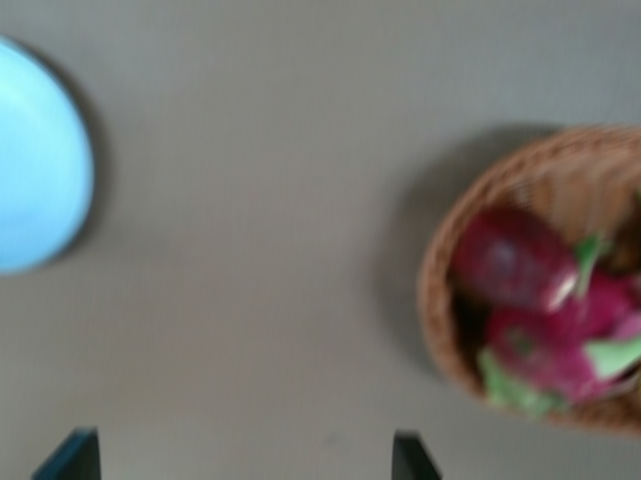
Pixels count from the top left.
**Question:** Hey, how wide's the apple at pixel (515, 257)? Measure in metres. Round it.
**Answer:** Approx. 0.08m

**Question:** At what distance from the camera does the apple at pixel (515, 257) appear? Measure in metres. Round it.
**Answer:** Approx. 0.33m

